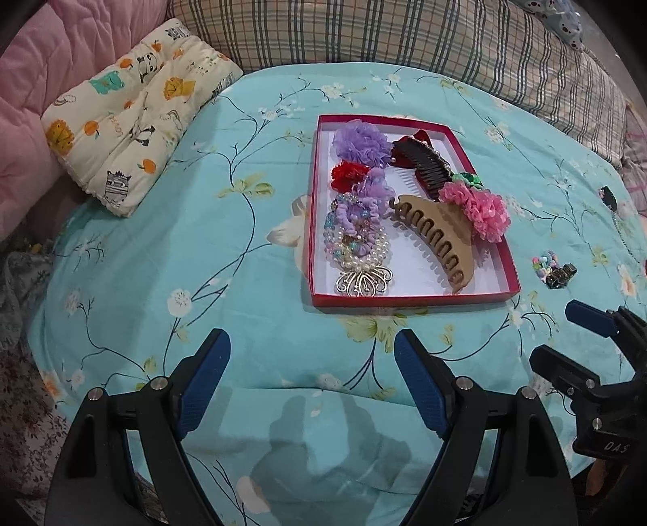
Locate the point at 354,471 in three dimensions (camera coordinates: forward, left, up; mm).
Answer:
(112, -26, -125)

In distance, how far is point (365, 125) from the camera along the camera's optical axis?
0.298m

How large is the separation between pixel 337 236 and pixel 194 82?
44.3 centimetres

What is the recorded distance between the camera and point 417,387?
8.5 centimetres

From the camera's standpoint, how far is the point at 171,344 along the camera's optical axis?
0.207 meters

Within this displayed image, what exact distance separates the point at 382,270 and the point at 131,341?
10.65 inches

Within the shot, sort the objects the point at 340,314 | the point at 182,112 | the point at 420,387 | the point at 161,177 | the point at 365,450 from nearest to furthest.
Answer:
1. the point at 420,387
2. the point at 365,450
3. the point at 340,314
4. the point at 161,177
5. the point at 182,112

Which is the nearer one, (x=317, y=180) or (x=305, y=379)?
(x=305, y=379)

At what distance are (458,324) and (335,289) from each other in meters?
0.121

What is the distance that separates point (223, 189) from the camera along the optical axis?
0.976 feet

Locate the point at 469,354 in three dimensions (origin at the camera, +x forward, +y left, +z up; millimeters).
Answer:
(180, -140, -79)

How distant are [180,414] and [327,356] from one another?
143mm

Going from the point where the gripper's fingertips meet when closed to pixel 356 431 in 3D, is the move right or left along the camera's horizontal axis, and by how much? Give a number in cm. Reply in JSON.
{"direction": "right", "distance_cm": 2.9}

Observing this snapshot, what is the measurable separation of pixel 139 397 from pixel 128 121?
1.389 feet

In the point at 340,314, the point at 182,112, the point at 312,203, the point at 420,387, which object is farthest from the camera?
the point at 182,112

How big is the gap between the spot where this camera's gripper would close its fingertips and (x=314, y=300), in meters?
0.077

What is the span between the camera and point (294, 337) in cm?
20.2

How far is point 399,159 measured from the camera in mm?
300

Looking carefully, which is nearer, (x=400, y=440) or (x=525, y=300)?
(x=400, y=440)

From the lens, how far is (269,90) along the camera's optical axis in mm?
385

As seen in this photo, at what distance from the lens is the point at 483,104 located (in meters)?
0.348

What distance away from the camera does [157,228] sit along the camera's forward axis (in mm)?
277

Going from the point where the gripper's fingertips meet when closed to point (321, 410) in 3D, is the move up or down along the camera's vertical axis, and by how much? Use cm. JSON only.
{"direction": "down", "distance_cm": 6.5}

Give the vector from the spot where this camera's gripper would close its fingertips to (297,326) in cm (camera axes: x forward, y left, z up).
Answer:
(7.7, 1.2, -1.7)

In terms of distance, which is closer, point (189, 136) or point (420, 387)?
point (420, 387)

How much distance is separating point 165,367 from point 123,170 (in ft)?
0.949

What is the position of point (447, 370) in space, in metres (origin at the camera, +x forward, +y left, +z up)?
(0.079, -0.052, -0.040)
